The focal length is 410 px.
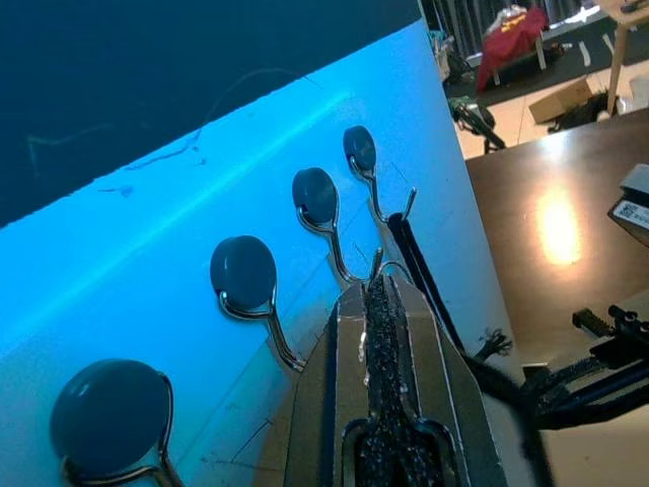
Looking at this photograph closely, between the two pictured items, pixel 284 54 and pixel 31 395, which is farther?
pixel 284 54

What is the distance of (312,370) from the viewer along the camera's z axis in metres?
0.078

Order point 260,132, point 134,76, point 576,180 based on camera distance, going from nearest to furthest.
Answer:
point 134,76, point 260,132, point 576,180

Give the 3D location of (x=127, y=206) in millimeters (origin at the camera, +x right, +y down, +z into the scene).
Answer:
(-42, -8, 85)

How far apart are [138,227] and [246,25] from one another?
0.228ft

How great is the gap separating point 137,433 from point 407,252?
4.84 inches

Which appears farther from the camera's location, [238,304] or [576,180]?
[576,180]

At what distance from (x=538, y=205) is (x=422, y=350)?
635 mm

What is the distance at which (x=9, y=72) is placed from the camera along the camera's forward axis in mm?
73

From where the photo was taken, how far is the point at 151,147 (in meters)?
0.092

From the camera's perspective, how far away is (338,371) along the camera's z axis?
0.075m

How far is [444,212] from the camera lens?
0.744ft

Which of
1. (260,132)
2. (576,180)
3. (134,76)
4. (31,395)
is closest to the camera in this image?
(31,395)

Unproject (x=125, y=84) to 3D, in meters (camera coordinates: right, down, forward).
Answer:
(-0.044, -0.034, 0.089)

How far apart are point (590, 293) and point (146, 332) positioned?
47.1cm

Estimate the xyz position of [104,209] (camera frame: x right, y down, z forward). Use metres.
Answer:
(-0.045, -0.007, 0.082)

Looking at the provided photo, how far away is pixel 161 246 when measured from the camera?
90 millimetres

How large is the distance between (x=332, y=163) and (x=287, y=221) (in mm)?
34

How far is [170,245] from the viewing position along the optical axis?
0.092 metres

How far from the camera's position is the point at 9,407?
6.3cm

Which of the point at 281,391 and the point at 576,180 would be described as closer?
the point at 281,391

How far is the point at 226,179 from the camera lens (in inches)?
4.21

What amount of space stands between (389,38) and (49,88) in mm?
160
